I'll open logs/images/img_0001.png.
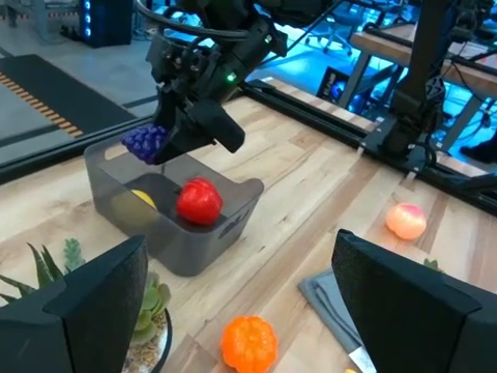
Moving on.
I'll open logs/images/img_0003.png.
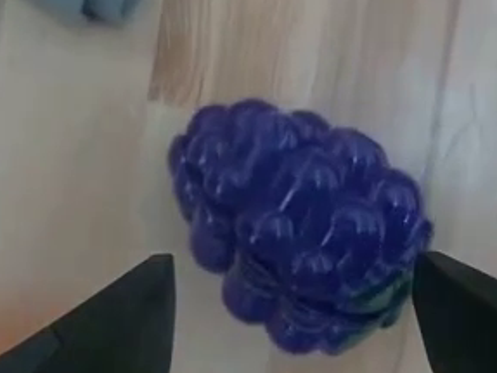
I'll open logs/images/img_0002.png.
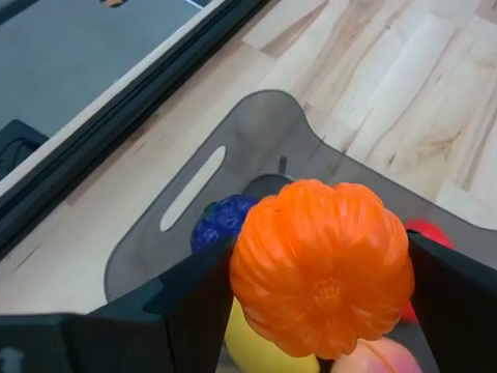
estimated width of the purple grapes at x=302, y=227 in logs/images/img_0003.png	43 mm.
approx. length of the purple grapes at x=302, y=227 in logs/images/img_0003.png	63 mm.
